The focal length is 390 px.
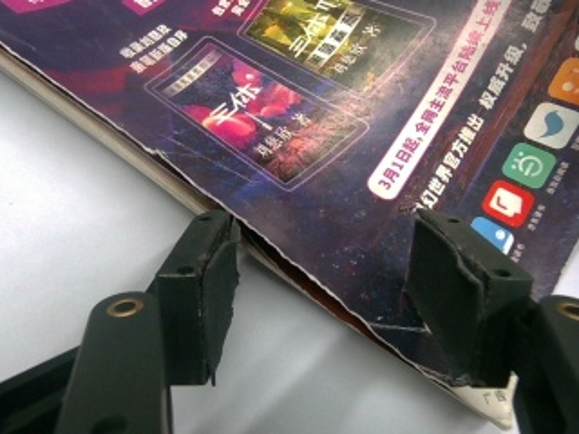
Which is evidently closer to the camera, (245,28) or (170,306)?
(170,306)

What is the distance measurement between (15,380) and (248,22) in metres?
0.128

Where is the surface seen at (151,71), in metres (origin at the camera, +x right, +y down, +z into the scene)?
(-0.041, -0.043, 0.116)

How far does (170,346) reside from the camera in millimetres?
66

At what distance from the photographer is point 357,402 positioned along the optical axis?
97mm

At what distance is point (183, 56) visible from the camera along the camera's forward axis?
122 millimetres

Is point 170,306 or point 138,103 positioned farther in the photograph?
point 138,103

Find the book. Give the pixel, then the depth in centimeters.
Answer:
(373, 116), 12.1 centimeters

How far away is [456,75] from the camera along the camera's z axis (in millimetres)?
138

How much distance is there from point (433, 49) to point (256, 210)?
10.0 centimetres

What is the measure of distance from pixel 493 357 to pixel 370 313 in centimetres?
2.7

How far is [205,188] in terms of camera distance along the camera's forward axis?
0.096m

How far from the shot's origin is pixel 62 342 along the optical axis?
9.4 cm

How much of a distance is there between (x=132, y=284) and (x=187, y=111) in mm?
50

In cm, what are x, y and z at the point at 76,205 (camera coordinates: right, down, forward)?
(-6.1, -0.3, 11.2)

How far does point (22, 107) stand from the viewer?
0.126 meters

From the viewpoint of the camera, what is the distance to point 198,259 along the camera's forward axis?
0.070 m

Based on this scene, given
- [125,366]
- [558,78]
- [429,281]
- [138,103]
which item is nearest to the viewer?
[125,366]
